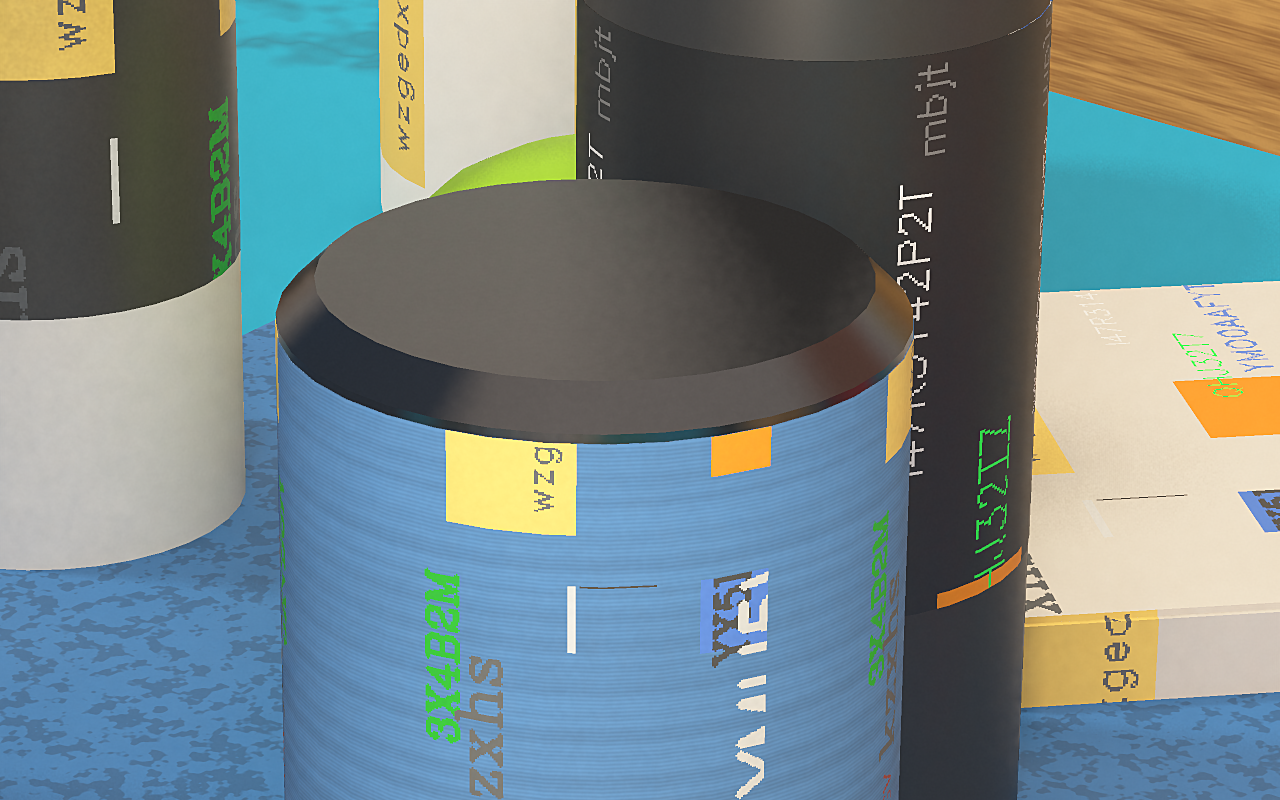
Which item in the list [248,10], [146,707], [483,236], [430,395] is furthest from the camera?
[248,10]

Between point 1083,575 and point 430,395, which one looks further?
point 1083,575

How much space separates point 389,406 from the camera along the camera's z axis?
0.485 m

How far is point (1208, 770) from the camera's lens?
0.674m

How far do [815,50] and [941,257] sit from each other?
3.3 cm

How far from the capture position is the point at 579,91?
622 millimetres

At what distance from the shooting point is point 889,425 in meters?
0.499

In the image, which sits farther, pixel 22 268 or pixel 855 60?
pixel 22 268

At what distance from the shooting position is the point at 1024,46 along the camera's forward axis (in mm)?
608

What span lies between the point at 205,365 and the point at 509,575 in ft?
0.839

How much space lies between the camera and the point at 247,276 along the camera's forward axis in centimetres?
84.6

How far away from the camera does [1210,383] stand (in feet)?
2.520

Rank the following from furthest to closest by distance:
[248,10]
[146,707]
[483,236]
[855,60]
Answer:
[248,10] → [146,707] → [855,60] → [483,236]

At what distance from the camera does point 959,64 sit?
1.967 ft

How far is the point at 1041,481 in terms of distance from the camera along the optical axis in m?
0.732

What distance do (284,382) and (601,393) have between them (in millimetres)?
39

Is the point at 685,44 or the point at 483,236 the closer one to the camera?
the point at 483,236

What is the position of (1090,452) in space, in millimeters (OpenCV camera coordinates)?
(68, 8, 742)

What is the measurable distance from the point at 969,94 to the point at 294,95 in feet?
1.149

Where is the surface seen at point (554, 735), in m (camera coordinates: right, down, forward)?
(-0.009, 0.034, 0.491)

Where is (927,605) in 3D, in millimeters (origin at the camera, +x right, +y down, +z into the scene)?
(37, 26, 626)

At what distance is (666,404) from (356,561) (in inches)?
1.48

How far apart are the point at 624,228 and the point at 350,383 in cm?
4.5
